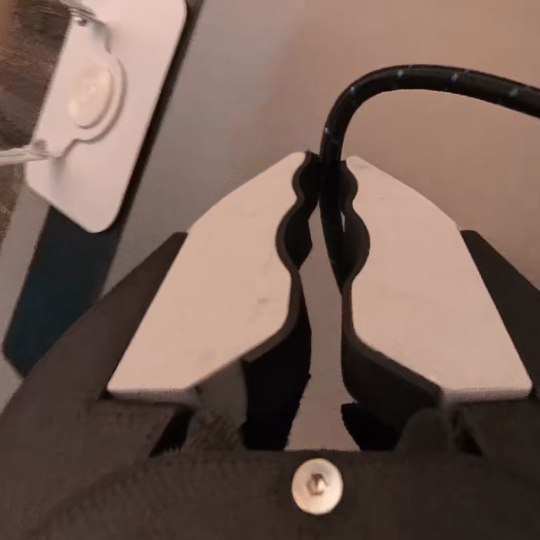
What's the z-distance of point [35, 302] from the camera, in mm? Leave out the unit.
470
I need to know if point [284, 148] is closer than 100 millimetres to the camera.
no
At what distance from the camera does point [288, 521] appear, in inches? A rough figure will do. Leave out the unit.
2
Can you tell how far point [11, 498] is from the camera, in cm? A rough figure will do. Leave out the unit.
6
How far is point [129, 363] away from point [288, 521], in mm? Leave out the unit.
35
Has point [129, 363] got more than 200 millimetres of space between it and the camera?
no
